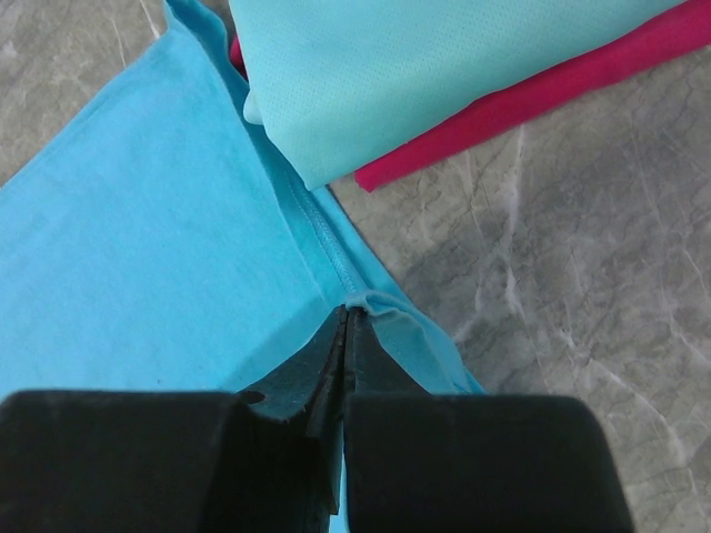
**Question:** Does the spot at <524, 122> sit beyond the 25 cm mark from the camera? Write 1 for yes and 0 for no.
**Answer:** 0

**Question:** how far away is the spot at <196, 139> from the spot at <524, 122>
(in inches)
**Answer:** Roughly 6.2 in in a straight line.

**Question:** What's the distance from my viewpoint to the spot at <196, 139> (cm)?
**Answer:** 21.7 cm or so.

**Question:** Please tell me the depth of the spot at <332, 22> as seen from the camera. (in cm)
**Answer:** The depth is 15.1 cm.

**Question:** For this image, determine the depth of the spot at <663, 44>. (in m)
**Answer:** I'd estimate 0.165 m.

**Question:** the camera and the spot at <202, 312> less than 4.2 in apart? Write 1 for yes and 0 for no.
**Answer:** 0

